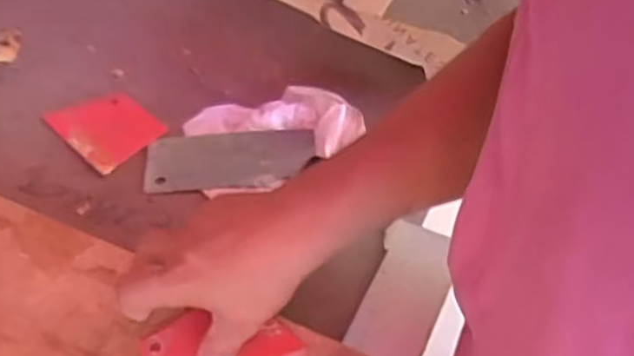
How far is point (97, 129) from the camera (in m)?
0.655
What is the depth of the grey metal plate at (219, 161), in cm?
64.9
